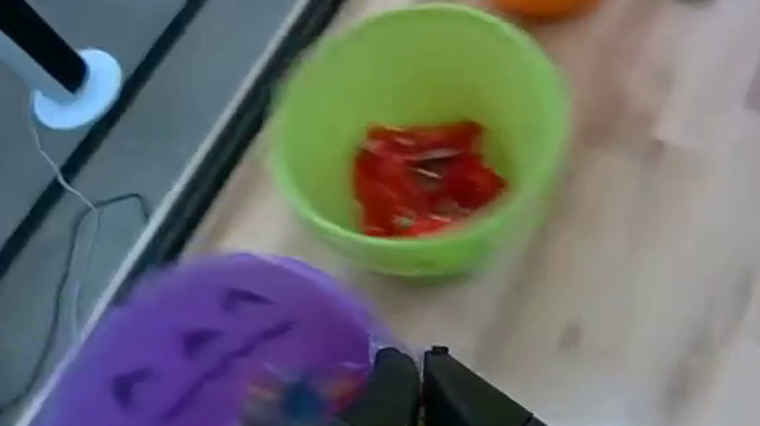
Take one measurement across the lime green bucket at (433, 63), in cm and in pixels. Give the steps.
Physical span ~ 15.1 cm
Edges: (279, 103), (556, 172)
Span in the image = sqrt((556 - 279)**2 + (172 - 103)**2) = 285 px
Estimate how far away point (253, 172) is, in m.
0.41
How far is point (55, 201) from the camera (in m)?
1.52
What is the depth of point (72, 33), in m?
1.73
